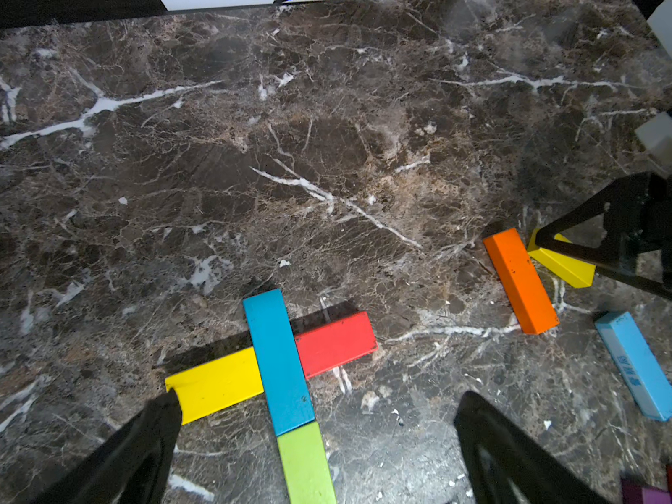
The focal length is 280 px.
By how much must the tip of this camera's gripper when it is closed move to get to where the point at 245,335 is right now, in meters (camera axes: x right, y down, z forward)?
(-0.062, 0.012, 0.117)

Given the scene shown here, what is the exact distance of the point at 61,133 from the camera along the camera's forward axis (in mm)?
209

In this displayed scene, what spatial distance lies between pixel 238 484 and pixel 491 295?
10.00 inches

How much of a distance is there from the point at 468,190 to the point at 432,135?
6.6 cm

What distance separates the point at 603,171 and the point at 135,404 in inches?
20.46

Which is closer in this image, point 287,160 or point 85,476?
point 85,476

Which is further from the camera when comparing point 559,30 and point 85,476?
point 559,30

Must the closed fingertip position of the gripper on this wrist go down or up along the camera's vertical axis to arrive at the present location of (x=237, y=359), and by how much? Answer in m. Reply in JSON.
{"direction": "down", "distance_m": 0.022}

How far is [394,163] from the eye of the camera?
0.286 meters

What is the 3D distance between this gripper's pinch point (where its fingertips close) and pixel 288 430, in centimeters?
12.0

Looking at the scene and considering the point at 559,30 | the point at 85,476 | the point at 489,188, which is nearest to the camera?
the point at 85,476

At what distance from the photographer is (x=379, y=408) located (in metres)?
0.228

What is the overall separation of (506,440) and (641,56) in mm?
619

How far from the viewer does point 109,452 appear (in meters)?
0.065

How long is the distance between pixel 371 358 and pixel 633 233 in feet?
0.656

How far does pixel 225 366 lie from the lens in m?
0.191

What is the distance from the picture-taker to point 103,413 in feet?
0.585

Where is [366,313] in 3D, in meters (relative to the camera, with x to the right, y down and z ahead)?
(0.022, 0.045, 0.227)

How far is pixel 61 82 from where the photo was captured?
0.713 ft

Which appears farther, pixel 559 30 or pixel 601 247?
pixel 559 30

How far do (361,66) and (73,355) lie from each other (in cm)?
35.0

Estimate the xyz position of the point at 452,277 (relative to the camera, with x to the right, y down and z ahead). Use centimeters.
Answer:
(10.6, 2.2, 27.2)

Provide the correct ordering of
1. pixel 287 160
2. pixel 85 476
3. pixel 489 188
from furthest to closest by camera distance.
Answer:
pixel 489 188, pixel 287 160, pixel 85 476

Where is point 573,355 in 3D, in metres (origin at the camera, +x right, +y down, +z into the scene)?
(0.221, 0.090, 0.288)

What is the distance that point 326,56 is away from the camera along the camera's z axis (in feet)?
0.969

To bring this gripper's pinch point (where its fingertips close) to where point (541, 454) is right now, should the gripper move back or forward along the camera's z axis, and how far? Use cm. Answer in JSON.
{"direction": "back", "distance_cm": 2.5}

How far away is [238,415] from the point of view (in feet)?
0.656
